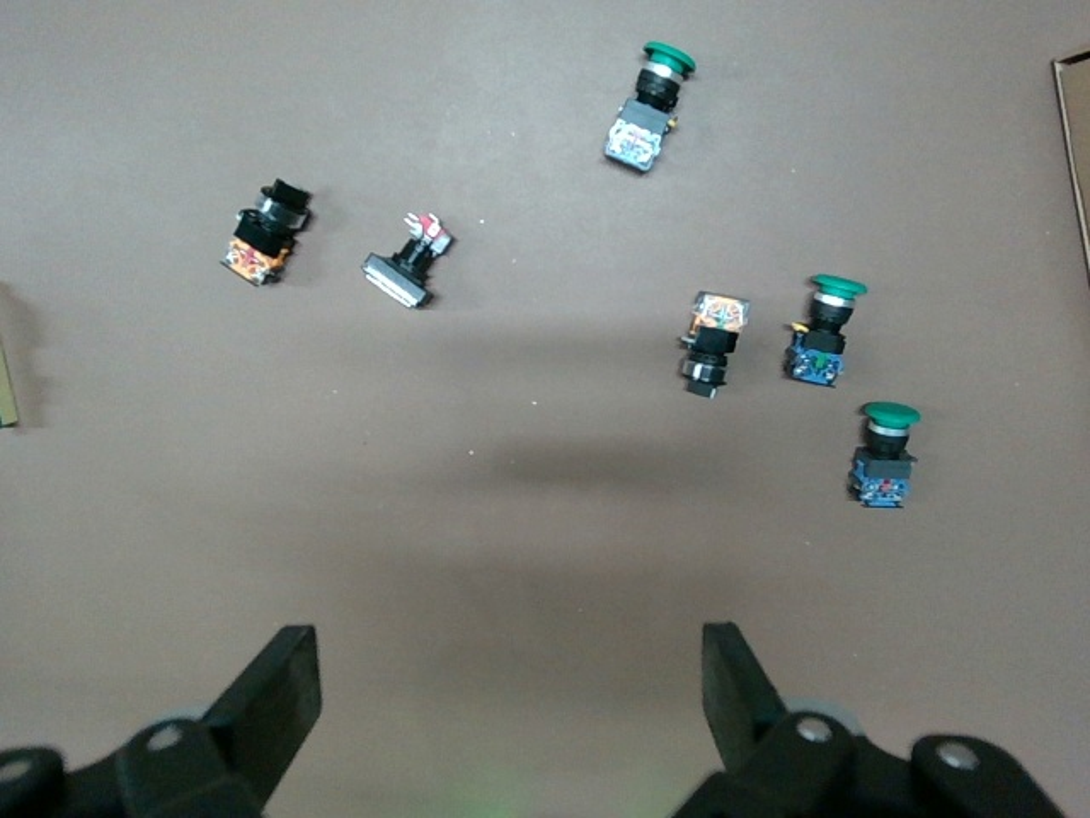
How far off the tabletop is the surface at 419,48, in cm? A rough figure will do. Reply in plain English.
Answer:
Its height is 0 centimeters.
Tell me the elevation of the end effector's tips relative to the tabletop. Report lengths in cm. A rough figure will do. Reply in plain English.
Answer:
I'd estimate 37 centimeters.
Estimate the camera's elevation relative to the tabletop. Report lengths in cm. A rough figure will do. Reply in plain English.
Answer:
The camera is at 52 centimeters.
